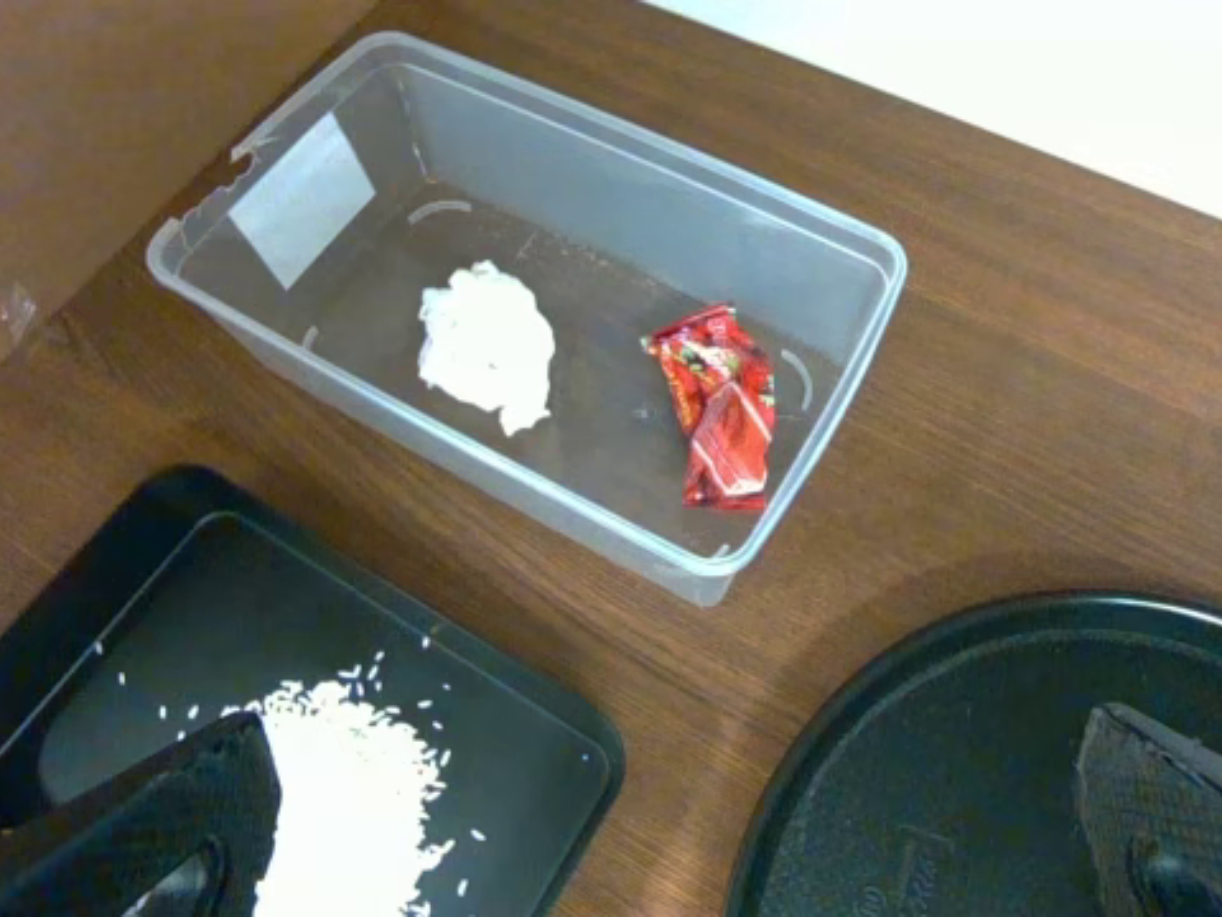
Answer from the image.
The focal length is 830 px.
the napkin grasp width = 7.0 cm
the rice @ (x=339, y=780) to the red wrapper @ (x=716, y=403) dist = 24.7 cm
